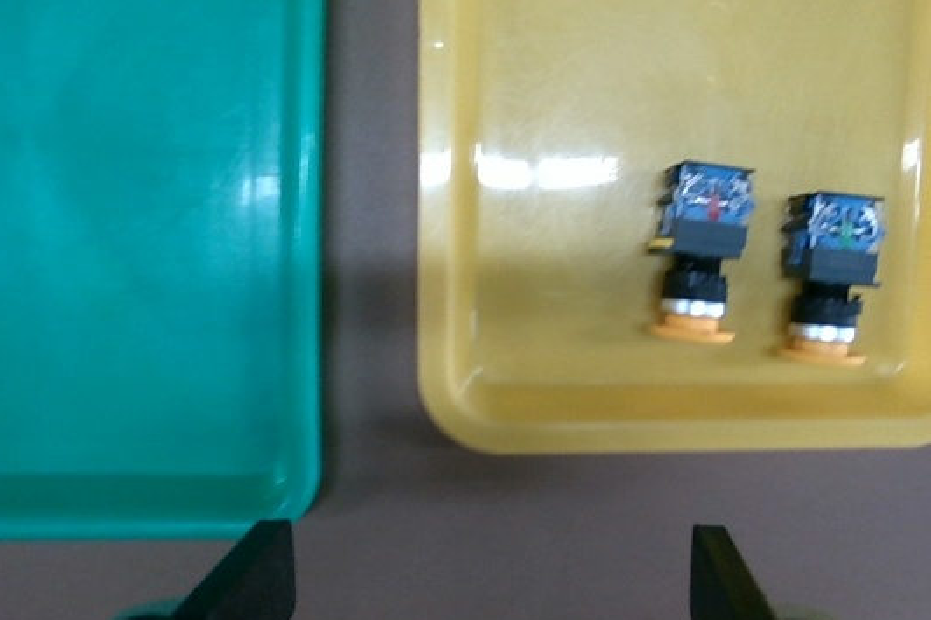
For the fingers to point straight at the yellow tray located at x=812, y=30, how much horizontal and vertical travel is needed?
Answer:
0.140 m right and 0.166 m up to line up with the yellow tray located at x=812, y=30.
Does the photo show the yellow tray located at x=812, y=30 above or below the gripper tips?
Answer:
The yellow tray located at x=812, y=30 appears above the gripper tips in the photo.
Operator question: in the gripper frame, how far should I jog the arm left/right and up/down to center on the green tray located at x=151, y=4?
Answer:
To line the gripper up with the green tray located at x=151, y=4 in its own frame, it should move 0.156 m left and 0.169 m up.
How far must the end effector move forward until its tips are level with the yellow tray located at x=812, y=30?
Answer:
I'd say 0.173 m.
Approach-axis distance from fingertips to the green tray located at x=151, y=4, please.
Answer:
Roughly 0.146 m.
